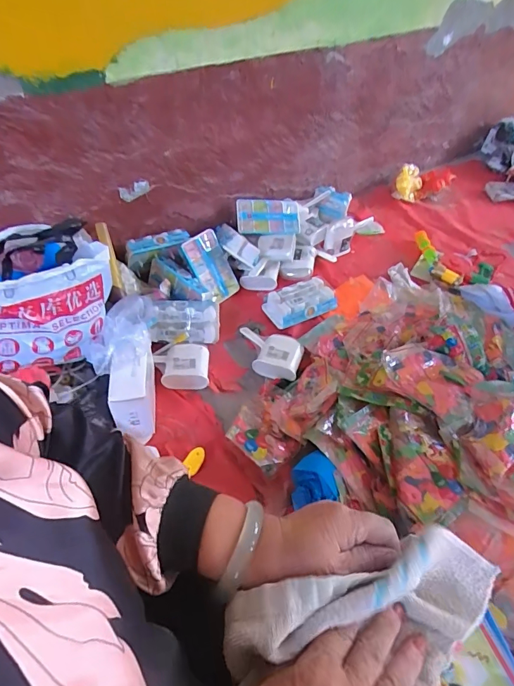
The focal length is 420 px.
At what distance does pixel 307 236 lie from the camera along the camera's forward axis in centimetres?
126.4

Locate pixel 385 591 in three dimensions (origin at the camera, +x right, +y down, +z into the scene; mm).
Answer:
(86, 165, 277)

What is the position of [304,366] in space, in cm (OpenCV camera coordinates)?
(11.7, 5.7, 102.1)

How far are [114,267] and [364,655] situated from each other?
940 mm

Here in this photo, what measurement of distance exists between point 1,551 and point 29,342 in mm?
662

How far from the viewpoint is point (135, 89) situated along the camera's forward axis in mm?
888

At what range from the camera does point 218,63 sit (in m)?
0.941

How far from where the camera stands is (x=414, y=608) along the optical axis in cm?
30.3

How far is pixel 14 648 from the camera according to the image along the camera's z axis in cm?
15.7

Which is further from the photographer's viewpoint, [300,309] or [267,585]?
[300,309]

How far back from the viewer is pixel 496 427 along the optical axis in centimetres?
80.6

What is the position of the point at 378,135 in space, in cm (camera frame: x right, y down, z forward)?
(41.5, -70.8, 142.5)

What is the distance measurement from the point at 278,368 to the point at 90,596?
80.1 cm

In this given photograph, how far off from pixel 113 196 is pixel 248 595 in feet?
3.209

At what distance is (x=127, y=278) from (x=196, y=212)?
0.276 metres

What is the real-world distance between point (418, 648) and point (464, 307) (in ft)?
3.330

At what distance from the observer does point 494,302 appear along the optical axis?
1.158m

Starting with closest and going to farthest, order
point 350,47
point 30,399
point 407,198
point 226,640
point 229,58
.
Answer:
point 226,640 < point 30,399 < point 229,58 < point 350,47 < point 407,198

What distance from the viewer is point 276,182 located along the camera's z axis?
1.280 m

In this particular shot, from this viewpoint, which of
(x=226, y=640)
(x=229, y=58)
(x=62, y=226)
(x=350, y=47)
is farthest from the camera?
(x=350, y=47)

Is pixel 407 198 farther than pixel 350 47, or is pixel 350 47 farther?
pixel 407 198

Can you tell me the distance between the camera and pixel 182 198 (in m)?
1.120

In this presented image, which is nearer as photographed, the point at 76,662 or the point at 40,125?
the point at 76,662
